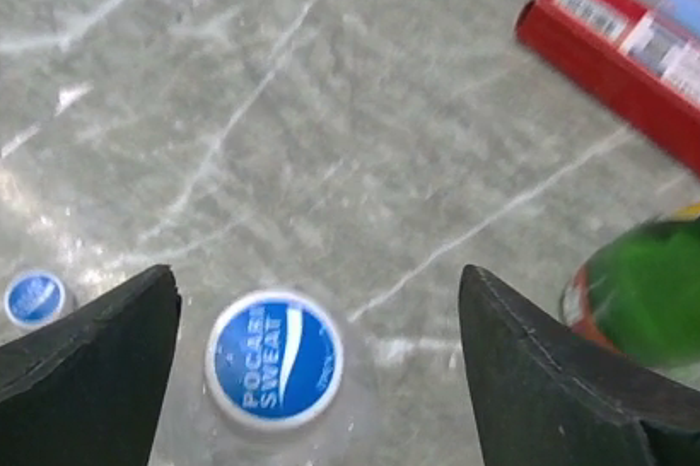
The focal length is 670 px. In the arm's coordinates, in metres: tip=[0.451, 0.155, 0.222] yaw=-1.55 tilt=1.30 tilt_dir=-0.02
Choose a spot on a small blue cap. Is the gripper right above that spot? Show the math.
Small blue cap: pixel (36, 296)
Going straight down, the gripper lands at: (279, 404)
Offset right in the image ≈ -0.121 m
Offset up in the image ≈ 0.047 m
Image right, in the arm's axes = (cos(yaw), sin(yaw)) = (cos(-1.55), sin(-1.55)) = (0.021, -1.000)
Image up, in the arm's axes = (-sin(yaw), cos(yaw)) = (1.000, 0.021)
Move = offset right · image right + offset up · image up = -0.121 · (0.021, -1.000) + 0.047 · (1.000, 0.021) = (0.044, 0.122) m
New position = tip + move = (0.451, 0.155) + (0.044, 0.122) = (0.495, 0.277) m
Distance to move = √(0.044² + 0.122²) = 0.130 m
Lined up (within 0.02 m)? 0.130 ≥ 0.02, so no
